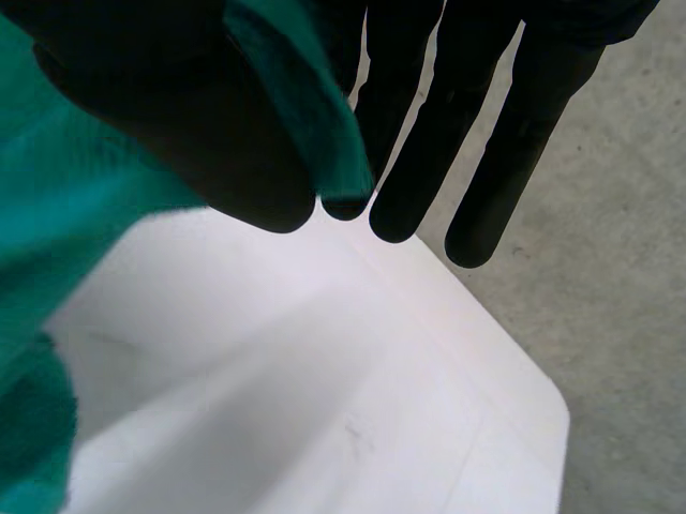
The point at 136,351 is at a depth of 12.5 in.
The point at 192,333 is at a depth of 13.9 in.
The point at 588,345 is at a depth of 24.7 in.
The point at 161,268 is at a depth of 14.8 in.
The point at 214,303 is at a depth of 15.2 in.
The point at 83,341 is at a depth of 11.9 in.
